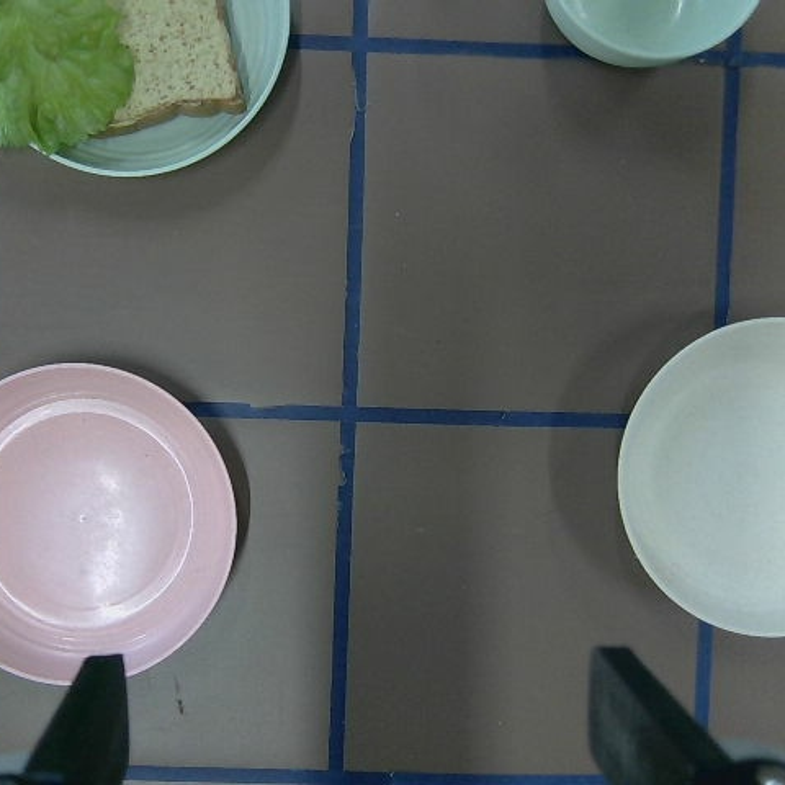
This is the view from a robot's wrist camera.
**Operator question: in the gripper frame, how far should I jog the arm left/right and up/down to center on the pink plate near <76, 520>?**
Left: 6.1 inches, down: 2.3 inches

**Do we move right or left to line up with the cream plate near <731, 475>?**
Right

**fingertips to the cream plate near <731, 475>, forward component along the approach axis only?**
13.0 inches

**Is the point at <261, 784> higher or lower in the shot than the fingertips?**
Lower

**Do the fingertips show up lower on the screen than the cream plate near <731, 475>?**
Yes

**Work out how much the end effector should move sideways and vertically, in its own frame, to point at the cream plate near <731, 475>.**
Right: 10.8 inches, down: 1.2 inches

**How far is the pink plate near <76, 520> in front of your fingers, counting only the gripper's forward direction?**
12.9 inches

